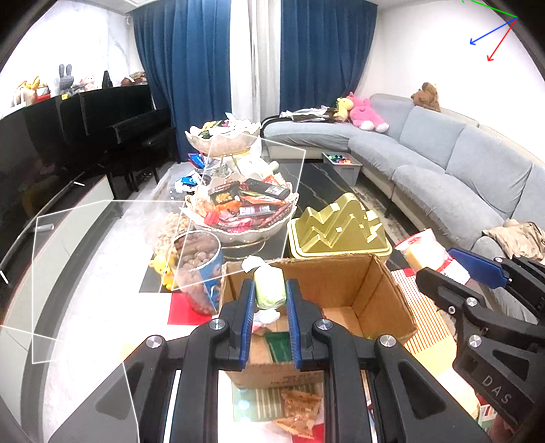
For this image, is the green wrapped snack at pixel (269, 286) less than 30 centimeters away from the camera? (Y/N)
Y.
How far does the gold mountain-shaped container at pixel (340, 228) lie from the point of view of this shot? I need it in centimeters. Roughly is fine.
~36 centimeters.
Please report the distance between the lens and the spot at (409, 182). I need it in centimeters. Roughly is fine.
~97 centimeters.
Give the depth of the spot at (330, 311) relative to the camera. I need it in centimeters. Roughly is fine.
~37 centimeters.
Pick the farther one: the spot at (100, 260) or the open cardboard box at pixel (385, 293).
The spot at (100, 260).
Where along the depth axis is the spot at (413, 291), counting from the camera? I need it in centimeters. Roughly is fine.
~40 centimeters.
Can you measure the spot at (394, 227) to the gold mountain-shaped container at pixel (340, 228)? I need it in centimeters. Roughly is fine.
~112 centimeters.
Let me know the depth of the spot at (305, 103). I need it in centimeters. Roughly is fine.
~221 centimeters.
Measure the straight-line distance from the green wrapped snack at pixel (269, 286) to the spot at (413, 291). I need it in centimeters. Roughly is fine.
~46 centimeters.
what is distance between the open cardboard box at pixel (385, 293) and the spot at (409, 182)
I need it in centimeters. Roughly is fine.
~100 centimeters.
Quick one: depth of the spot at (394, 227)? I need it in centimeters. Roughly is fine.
~123 centimeters.
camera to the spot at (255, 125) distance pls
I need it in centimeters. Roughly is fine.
~48 centimeters.
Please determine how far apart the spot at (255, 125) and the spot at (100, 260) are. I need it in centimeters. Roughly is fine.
~129 centimeters.
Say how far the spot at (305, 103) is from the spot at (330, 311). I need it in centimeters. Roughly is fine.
~254 centimeters.
